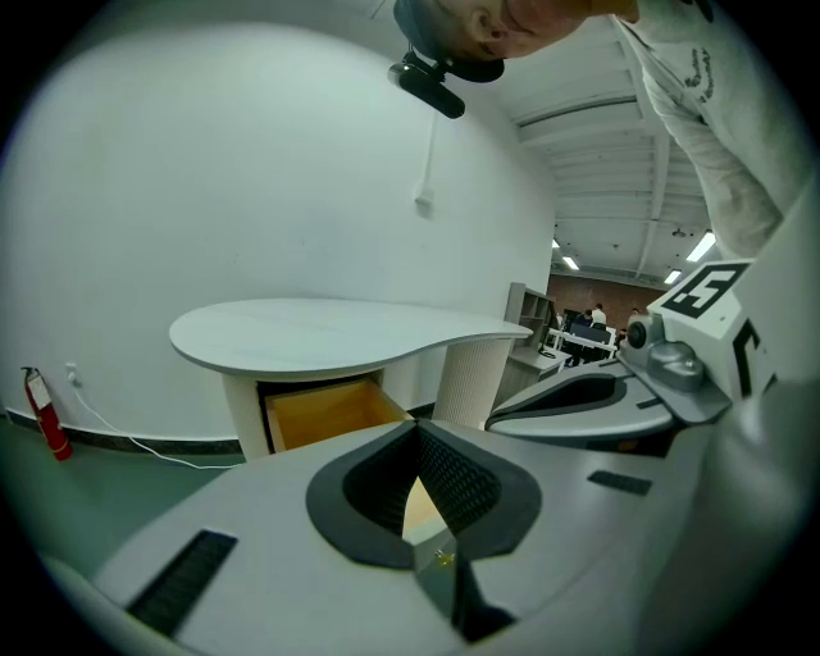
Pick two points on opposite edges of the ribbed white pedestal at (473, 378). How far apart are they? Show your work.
Real size: about 27.2 cm
Opposite edges: (442, 370), (498, 385)
Size in the image = sqrt((498 - 442)^2 + (385 - 370)^2) = 58 px
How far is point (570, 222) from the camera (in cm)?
268.8
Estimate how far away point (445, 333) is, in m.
0.461
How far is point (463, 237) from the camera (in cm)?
109.8
